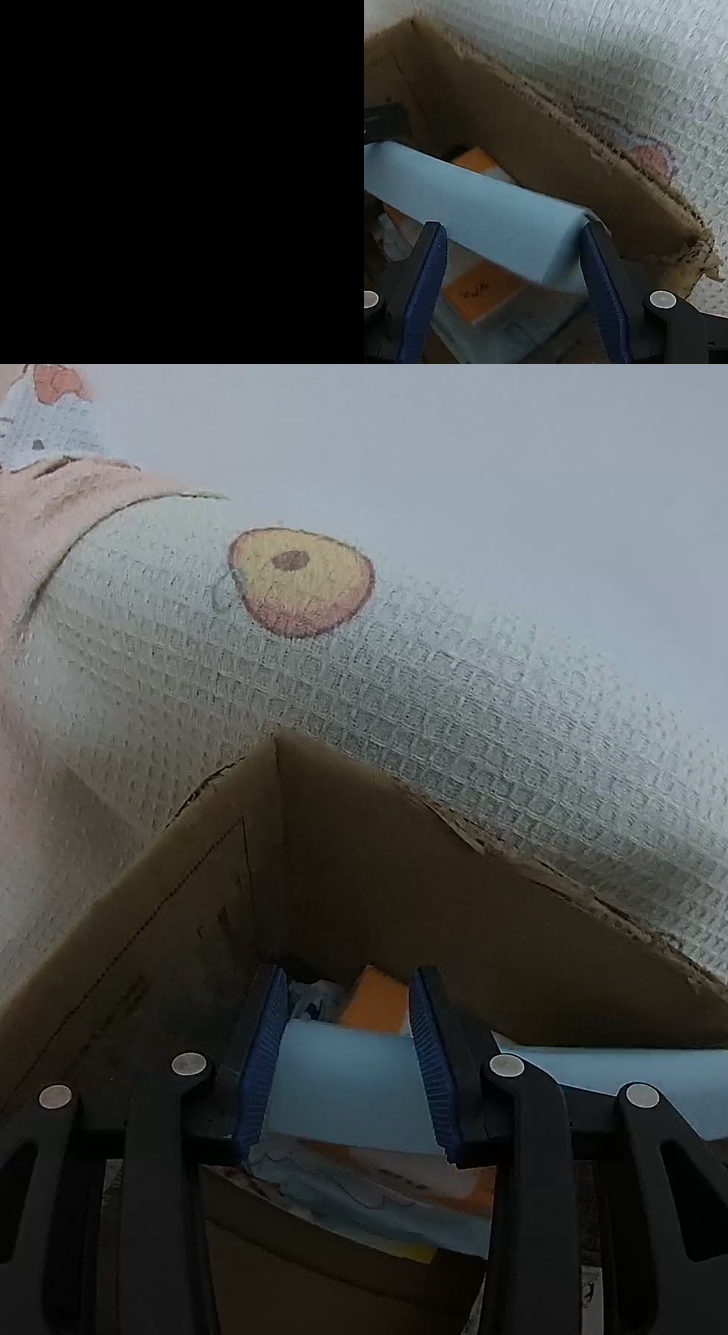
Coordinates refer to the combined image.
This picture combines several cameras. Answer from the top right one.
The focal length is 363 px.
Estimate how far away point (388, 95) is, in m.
0.262
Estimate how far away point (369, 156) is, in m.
0.177
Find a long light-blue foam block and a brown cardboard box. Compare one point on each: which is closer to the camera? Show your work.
Long light-blue foam block: at (472, 209), depth ≈ 13.7 cm
Brown cardboard box: at (554, 121), depth ≈ 17.5 cm
Depths: 13.7 < 17.5
Answer: long light-blue foam block
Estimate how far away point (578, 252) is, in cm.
11.8
